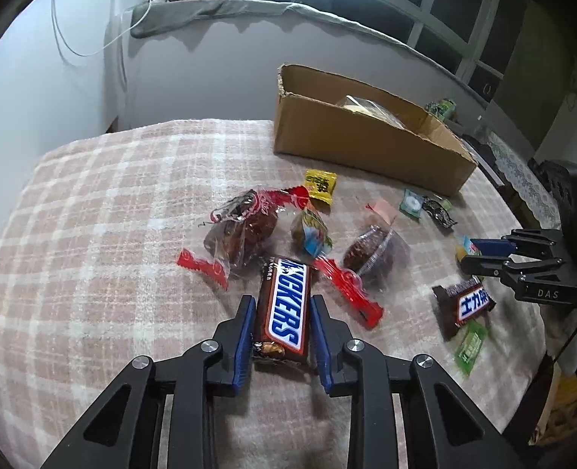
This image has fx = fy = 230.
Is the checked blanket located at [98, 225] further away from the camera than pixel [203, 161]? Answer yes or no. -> No
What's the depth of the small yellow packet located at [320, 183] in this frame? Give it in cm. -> 19.1
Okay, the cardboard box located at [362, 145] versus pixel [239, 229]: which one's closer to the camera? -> pixel [239, 229]
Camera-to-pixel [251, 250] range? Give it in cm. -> 12.9
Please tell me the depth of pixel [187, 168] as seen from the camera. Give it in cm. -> 18.5
